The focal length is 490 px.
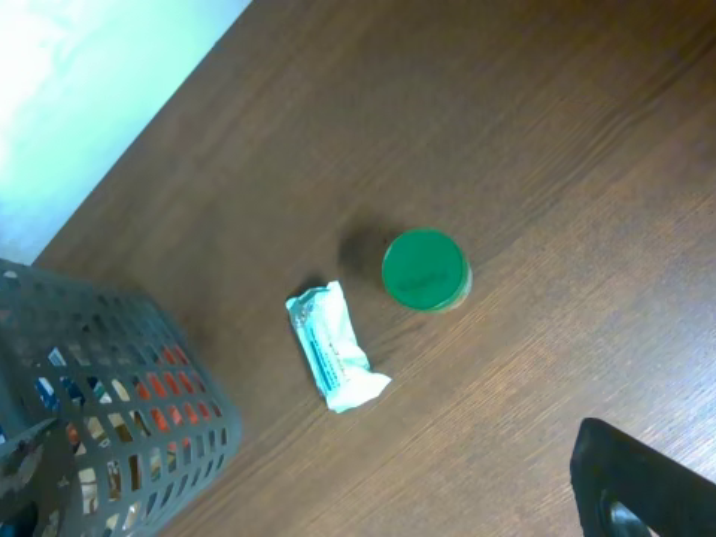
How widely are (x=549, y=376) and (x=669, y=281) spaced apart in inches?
4.94

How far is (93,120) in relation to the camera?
0.544 metres

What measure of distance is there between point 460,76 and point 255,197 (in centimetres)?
25.1

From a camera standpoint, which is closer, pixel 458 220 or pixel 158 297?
pixel 458 220

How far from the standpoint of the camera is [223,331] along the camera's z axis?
0.535 metres

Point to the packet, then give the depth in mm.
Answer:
[334, 346], 452 mm

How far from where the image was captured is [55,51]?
459mm

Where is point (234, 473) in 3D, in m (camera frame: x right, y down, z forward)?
(-0.132, 0.220, 0.510)

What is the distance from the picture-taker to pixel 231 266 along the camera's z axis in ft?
1.777

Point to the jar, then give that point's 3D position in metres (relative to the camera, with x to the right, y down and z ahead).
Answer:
[425, 269], at (0.054, 0.001, 0.394)

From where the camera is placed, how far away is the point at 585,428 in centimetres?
9.3

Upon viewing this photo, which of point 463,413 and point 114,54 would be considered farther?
point 114,54

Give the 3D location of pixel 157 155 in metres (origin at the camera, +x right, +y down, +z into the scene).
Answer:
(-0.253, -0.142, 0.593)

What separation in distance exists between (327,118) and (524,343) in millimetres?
307

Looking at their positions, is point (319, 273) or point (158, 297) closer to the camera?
point (319, 273)

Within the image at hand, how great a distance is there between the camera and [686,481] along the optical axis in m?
0.070

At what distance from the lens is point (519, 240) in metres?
0.456

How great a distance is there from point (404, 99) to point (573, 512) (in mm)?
413

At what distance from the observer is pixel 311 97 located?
53.9 cm
